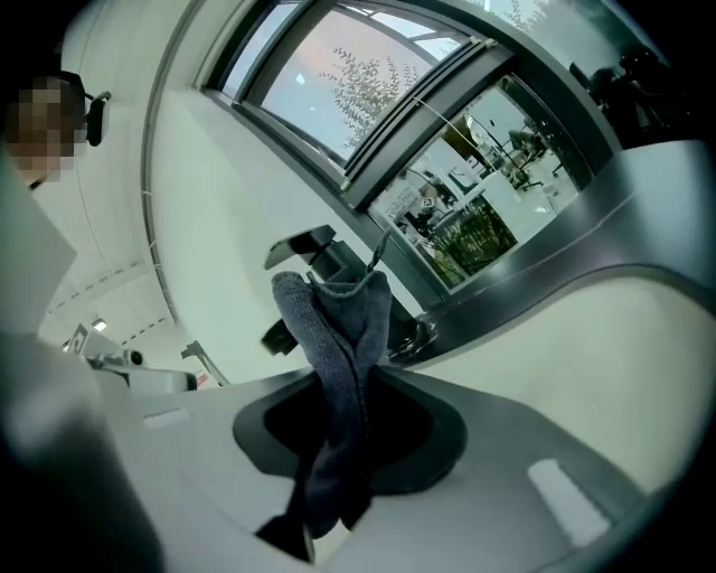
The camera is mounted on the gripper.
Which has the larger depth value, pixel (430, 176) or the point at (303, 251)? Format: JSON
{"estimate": "pixel (430, 176)"}
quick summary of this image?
A fisheye wrist view of a dark grey, sock-like piece of fabric held at the gripper, with a white wall, dark-framed windows and a person with a blurred face at the left.
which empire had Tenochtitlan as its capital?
Tenochtitlan was the capital of the Aztec Empire.
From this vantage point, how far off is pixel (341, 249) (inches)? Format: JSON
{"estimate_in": 7.6}
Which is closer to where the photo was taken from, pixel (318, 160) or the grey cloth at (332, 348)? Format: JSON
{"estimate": "grey cloth at (332, 348)"}
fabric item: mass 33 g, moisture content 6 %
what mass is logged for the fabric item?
33 g
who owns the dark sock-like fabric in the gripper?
Can't tell who owns it from the photo.
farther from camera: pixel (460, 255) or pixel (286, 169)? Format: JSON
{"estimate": "pixel (460, 255)"}
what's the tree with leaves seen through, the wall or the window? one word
Window
